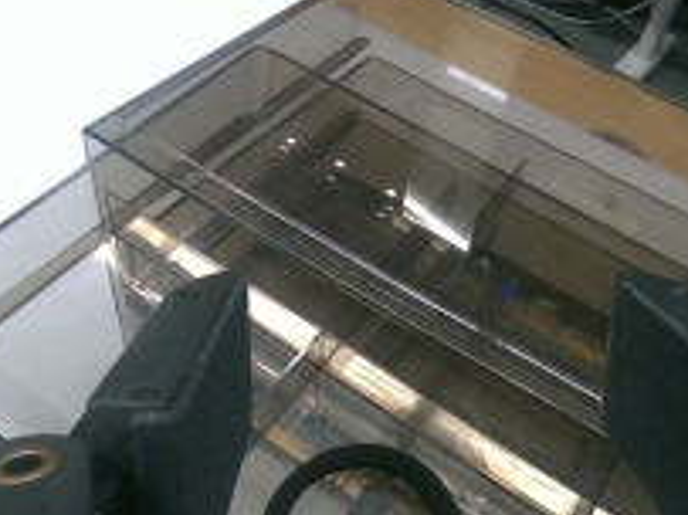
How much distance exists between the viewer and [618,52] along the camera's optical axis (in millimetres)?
1771

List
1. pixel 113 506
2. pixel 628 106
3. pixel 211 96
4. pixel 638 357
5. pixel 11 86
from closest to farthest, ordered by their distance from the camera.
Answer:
pixel 113 506
pixel 638 357
pixel 211 96
pixel 628 106
pixel 11 86

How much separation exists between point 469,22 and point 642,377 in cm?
18.4

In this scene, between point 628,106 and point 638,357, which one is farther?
point 628,106

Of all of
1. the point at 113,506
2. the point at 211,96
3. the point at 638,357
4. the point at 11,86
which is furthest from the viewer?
the point at 11,86

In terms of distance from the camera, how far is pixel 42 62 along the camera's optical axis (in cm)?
37.1

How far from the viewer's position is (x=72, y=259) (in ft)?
0.637

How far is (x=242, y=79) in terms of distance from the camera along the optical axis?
21.9 centimetres

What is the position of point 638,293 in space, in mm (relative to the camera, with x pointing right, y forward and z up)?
(37, 92, -4)

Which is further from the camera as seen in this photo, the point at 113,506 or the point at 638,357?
the point at 638,357

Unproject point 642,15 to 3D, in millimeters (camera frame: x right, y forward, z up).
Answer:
(742, 1835, 603)

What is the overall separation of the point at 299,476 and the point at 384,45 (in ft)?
0.503

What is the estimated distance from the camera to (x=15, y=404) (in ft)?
0.807

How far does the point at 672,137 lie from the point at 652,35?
63.61 inches

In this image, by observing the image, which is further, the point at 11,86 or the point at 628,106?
the point at 11,86

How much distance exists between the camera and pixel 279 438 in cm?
23.6

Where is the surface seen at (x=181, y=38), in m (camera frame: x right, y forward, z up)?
(-0.087, 0.397, 0.117)

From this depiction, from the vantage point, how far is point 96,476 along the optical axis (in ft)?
0.226

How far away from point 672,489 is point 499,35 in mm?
192

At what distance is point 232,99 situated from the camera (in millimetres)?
219

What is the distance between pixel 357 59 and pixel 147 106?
105 mm

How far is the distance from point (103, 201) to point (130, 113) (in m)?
0.024

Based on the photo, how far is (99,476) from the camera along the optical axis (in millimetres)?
69
